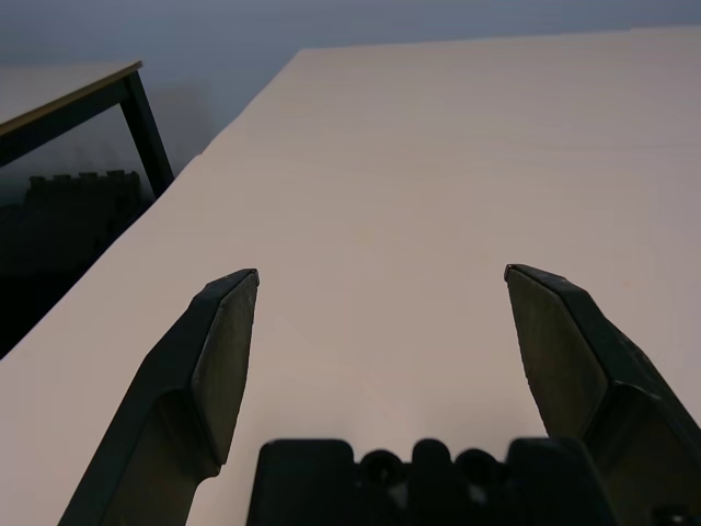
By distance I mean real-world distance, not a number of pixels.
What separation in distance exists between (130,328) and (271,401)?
4.26 inches

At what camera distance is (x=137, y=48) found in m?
1.094

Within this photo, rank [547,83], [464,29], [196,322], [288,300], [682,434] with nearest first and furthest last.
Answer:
[682,434] → [196,322] → [288,300] → [547,83] → [464,29]

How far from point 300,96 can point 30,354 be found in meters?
0.520

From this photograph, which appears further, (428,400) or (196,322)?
(428,400)

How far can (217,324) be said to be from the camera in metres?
0.090

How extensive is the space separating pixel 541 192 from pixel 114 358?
0.338 meters

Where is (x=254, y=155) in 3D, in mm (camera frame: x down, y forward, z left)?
(-121, 474, 106)

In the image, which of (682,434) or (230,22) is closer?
(682,434)

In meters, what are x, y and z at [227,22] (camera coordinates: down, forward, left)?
(-0.569, 1.007, 0.290)

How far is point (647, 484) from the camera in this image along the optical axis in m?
0.072

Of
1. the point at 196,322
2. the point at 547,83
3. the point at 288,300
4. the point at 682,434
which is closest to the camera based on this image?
the point at 682,434

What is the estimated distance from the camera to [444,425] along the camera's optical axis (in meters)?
0.196

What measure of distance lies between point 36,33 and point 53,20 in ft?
0.228

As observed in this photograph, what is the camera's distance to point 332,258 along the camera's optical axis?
306mm

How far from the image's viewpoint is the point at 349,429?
196 millimetres

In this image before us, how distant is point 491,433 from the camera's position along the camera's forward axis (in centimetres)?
19.1

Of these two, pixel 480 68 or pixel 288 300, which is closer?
pixel 288 300

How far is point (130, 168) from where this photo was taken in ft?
4.681

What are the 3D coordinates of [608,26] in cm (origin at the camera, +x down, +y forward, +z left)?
(-46.2, 83.2, -49.8)

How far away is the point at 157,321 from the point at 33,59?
1307 millimetres

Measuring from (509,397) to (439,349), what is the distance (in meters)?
0.043

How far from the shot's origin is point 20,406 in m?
0.217
